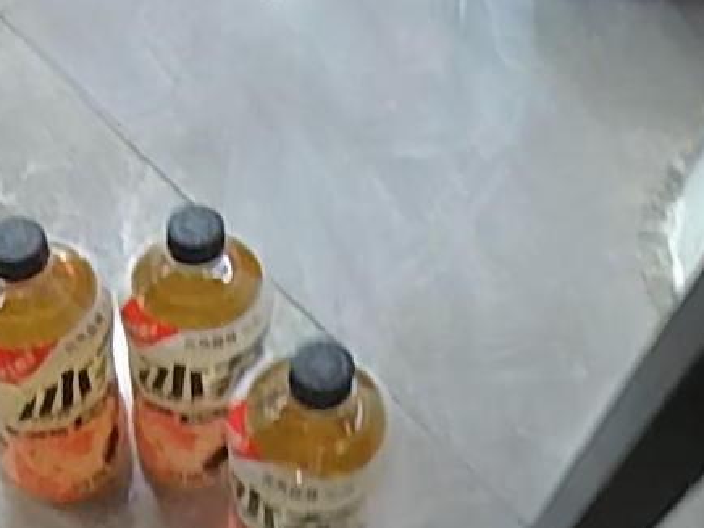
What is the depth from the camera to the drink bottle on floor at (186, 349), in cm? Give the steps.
Opposite edges: (223, 221), (148, 480)
Real size across the line of sight ≈ 15.8 cm
Apparent size = √((223 − 148)² + (480 − 221)²) = 270 px
Focal length ≈ 960 px
Distance = focal length × real size / apparent size = 960 × 15.8 / 270 = 56.2 cm
